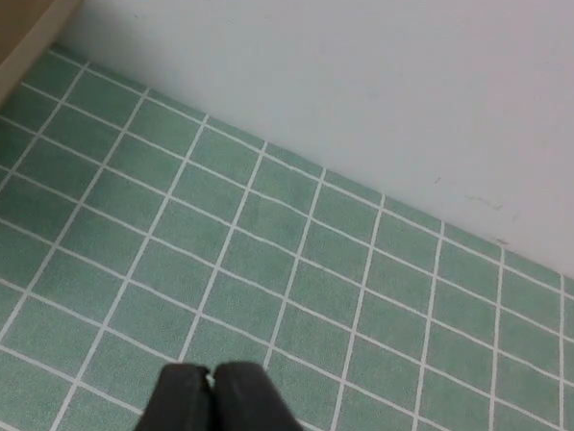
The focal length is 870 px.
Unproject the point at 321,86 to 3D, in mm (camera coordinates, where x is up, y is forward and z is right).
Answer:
(90, 613, 24)

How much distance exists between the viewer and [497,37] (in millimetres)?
564

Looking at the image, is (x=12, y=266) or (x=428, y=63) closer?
(x=12, y=266)

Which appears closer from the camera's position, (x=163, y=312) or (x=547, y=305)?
(x=163, y=312)

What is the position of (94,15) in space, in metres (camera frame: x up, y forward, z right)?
(0.142, 0.608, -0.136)

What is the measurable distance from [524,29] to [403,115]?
0.10 meters

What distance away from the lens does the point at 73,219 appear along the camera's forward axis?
53.2 cm

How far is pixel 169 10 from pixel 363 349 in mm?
262

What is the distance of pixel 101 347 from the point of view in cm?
48.1

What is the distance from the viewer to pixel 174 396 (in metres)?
0.10

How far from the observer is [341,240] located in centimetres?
61.5

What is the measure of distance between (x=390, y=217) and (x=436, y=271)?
5.1cm

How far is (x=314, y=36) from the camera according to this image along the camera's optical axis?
58.7 centimetres

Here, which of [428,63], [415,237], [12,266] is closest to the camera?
[12,266]

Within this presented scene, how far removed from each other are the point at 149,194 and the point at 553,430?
298 millimetres

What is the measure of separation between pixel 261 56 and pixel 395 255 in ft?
0.55

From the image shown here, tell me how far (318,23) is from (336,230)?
0.471 feet

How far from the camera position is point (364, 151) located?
645 millimetres

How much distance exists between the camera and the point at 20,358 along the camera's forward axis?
0.46 meters

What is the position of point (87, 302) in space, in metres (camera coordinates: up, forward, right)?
(-0.051, 0.497, -0.116)

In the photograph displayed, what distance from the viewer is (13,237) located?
50.5cm

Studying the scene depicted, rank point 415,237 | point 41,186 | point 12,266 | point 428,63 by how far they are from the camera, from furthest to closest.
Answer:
point 415,237 → point 428,63 → point 41,186 → point 12,266

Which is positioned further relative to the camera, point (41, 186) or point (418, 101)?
point (418, 101)
